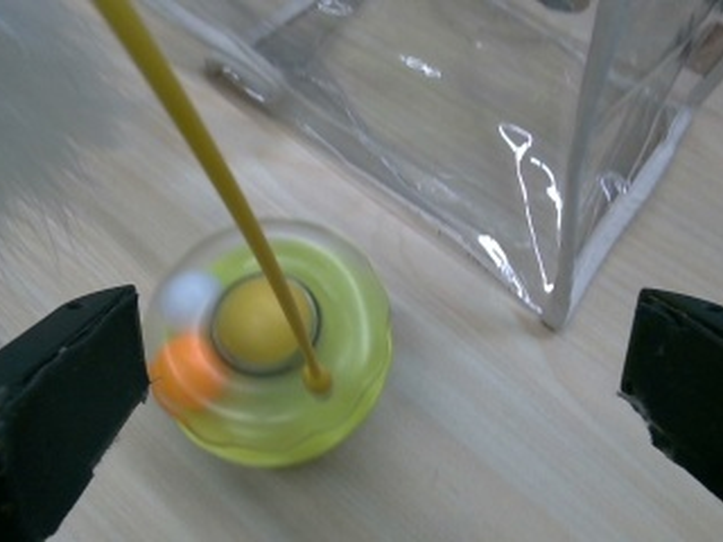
Give me the depth of point column 190, row 344.
Answer:
about 16.5 centimetres
Any idea how far point column 190, row 344 is from point column 105, row 486?
Answer:
about 7.4 centimetres
If I'm looking through this camera, how far away is point column 105, row 486?
Answer:
about 18.4 centimetres
Would you say point column 712, row 222 is behind point column 19, row 263, depth-wise, from the camera's view? Yes or no?
Answer:
yes
Is point column 563, row 407 more distant from the camera than 60 centimetres? Yes or no?
Answer:
no
Find the depth of point column 672, row 475.
Answer:
about 21.7 centimetres
